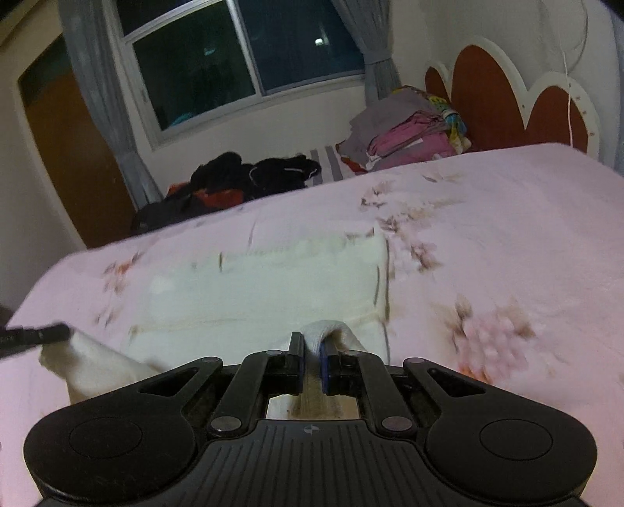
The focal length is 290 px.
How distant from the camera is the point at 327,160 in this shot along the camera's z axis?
1662 millimetres

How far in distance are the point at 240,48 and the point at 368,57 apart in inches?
34.92

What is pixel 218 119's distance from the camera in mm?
1840

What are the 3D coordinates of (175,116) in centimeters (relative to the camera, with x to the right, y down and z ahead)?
(-103.5, -116.6, 182.1)

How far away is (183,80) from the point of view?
1.66 m

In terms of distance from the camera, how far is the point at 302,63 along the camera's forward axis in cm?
165.9

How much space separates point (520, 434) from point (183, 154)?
2327 millimetres

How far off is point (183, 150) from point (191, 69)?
64.3 cm

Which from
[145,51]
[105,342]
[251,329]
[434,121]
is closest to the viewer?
[251,329]

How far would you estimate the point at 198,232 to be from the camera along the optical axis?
2.043 feet

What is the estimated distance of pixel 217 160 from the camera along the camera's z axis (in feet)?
5.23

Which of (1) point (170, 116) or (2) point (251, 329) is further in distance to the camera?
(1) point (170, 116)

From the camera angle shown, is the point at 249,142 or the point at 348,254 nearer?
the point at 348,254

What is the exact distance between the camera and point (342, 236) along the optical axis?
0.48m

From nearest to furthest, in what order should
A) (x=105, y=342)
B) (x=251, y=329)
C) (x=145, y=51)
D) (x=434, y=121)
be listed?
(x=251, y=329), (x=105, y=342), (x=434, y=121), (x=145, y=51)

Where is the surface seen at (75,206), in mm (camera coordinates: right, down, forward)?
(-2257, -605, 2055)

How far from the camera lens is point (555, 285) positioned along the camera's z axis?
0.27 metres

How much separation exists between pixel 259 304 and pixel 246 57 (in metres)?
1.98

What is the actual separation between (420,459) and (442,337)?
269 mm

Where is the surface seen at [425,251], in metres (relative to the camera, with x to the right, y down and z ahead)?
(0.164, -0.027, 0.398)

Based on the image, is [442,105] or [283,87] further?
[283,87]

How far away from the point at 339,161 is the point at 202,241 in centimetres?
121.2

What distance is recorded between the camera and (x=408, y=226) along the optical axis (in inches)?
17.84
